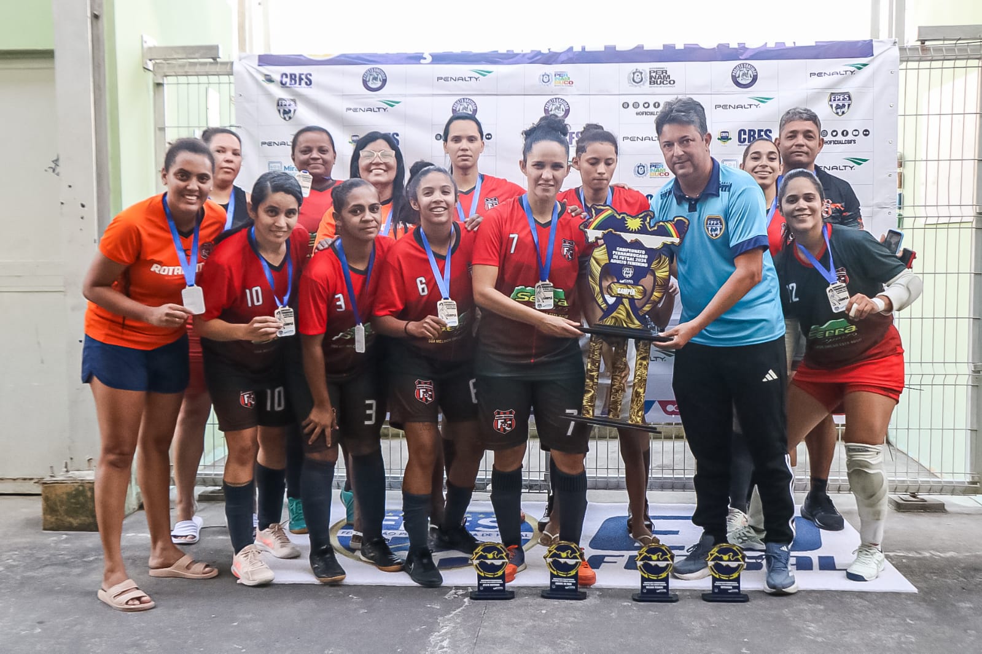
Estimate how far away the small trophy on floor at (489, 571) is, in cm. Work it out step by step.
Edges: (492, 542), (492, 600)
Physical size parallel to the image plane ≈ 25.3 cm
Size in pixels = 600 - 542 = 58 px
Focal length ≈ 830 px
Distance = focal length · physical size / size in pixels = 830 · 25.3 / 58 = 362.1 cm
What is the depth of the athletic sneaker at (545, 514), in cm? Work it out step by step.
Edges: (552, 494), (540, 531)
Physical size parallel to the image plane ≈ 22.7 cm
Size in pixels = √((552 - 540)² + (531 - 494)²) = 39 px
Distance = focal length · physical size / size in pixels = 830 · 22.7 / 39 = 483.1 cm
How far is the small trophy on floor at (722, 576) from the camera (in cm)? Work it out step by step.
Edges: (725, 543), (725, 602)
Physical size parallel to the image plane ≈ 25.8 cm
Size in pixels = 602 - 543 = 59 px
Distance = focal length · physical size / size in pixels = 830 · 25.8 / 59 = 362.9 cm
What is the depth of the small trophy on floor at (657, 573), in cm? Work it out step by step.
Edges: (655, 543), (655, 602)
Physical size parallel to the image plane ≈ 25.7 cm
Size in pixels = 602 - 543 = 59 px
Distance = focal length · physical size / size in pixels = 830 · 25.7 / 59 = 361.5 cm
